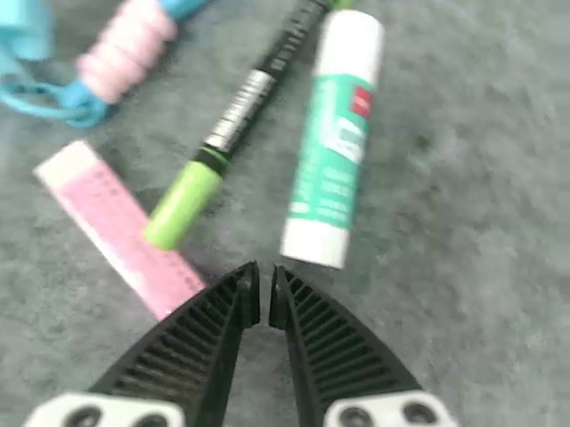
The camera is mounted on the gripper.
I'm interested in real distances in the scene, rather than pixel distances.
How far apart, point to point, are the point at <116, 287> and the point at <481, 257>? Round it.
13 cm.
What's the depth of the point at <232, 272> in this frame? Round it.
12 cm.
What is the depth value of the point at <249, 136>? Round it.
14 cm.
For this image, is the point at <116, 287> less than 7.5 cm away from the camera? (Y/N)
N.
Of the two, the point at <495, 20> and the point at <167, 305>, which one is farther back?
The point at <495, 20>.
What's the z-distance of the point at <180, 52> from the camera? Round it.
14 cm.
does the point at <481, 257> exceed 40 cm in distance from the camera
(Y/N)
N.
